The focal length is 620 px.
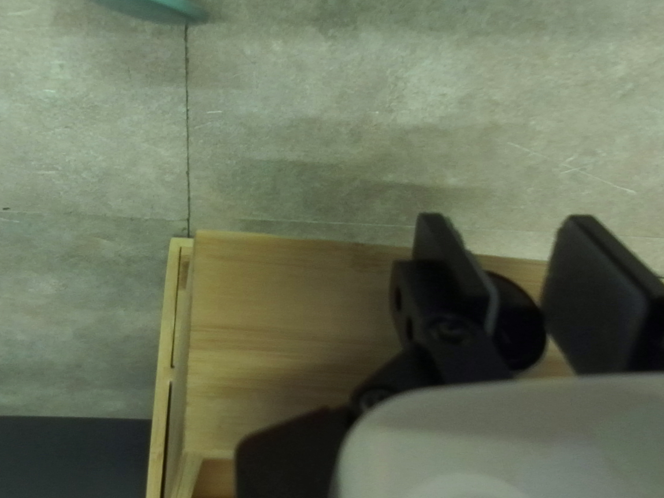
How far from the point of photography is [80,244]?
0.33 m

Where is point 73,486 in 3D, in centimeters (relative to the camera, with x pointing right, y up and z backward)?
(-23.7, -21.9, -54.7)

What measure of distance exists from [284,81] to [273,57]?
12 mm

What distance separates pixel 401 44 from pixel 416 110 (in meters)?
0.04

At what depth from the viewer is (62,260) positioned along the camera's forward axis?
0.34 meters

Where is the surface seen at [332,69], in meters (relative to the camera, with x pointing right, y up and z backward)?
(0.000, 0.073, -0.253)

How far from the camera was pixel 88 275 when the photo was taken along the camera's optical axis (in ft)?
1.18

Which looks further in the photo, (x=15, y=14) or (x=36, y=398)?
(x=36, y=398)

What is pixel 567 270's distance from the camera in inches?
6.23

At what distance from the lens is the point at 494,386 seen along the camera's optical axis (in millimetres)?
85

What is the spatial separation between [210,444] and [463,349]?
78 millimetres

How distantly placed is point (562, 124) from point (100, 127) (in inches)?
8.14

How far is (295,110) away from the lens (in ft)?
0.88

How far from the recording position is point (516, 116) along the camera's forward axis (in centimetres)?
28.5

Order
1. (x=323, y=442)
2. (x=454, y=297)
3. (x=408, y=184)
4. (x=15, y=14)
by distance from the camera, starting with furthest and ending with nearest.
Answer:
(x=408, y=184) > (x=15, y=14) > (x=454, y=297) > (x=323, y=442)

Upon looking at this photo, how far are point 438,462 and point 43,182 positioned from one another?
0.27 m

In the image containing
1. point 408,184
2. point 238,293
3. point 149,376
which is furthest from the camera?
point 149,376

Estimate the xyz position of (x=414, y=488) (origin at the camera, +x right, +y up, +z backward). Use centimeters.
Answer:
(0.9, -2.7, -7.2)

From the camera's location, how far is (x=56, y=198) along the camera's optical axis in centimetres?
30.0

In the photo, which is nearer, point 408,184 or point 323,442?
point 323,442

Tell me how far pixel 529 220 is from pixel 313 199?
0.395ft

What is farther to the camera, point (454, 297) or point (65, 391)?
point (65, 391)

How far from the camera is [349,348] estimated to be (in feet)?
0.60
